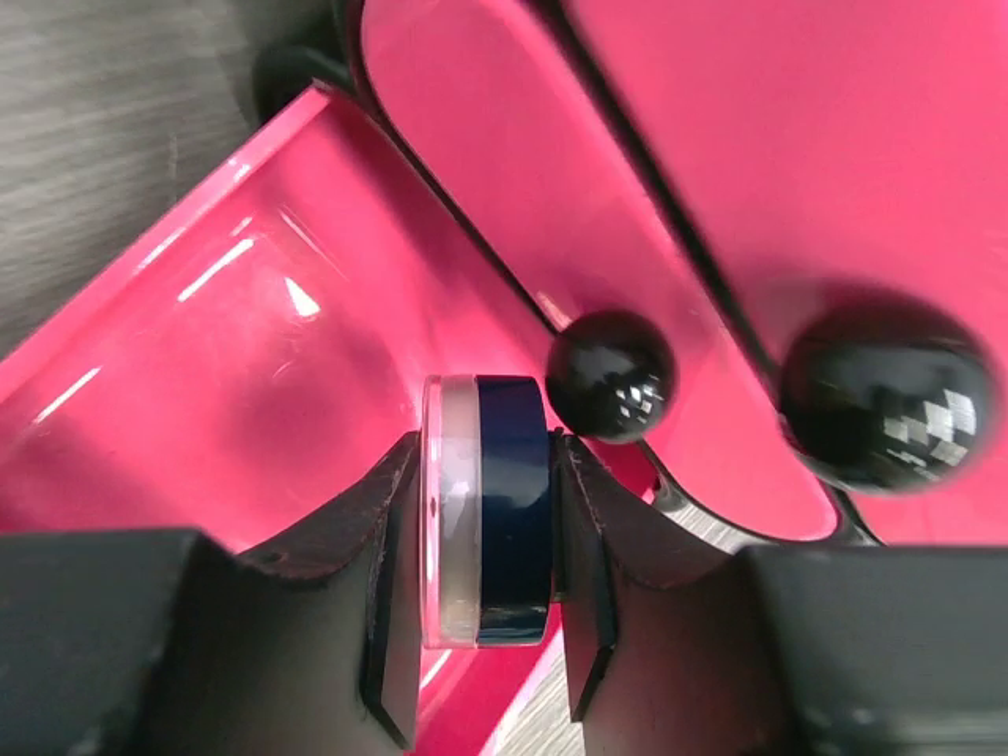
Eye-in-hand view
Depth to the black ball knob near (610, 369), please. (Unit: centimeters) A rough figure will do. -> 13 centimeters
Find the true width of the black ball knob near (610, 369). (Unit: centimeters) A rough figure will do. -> 3 centimeters
